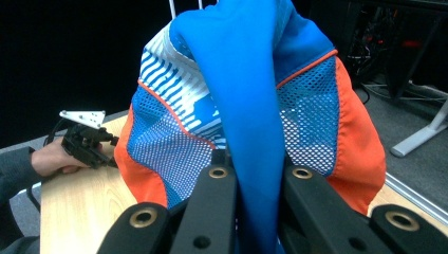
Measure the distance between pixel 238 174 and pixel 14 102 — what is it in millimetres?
1506

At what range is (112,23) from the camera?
1.079m

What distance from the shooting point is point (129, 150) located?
4.84 inches

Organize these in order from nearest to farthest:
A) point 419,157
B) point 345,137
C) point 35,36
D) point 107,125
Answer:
point 345,137 → point 107,125 → point 35,36 → point 419,157

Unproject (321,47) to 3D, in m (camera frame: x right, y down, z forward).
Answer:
(0.044, -0.036, 0.103)

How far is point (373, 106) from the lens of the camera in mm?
1618

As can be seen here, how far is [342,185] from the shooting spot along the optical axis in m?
0.114

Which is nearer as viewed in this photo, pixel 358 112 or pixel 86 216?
pixel 358 112

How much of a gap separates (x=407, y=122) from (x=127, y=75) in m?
1.737

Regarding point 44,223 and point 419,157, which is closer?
point 44,223

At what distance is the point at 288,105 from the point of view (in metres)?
0.106

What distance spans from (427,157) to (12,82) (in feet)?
7.051

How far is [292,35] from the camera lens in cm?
10.3

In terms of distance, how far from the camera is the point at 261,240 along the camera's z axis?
0.255 feet

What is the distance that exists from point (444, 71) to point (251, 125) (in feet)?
7.406

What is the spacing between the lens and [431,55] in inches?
64.48

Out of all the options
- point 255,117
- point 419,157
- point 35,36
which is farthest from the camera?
point 419,157

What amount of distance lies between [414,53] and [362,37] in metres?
0.338

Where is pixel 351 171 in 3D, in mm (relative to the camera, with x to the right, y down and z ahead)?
(59, 21, 105)

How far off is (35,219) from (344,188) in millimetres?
1590

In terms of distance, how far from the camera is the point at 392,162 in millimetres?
1229

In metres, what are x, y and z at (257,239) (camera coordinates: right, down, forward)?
(0.011, 0.038, 0.078)

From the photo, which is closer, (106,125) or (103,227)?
(103,227)
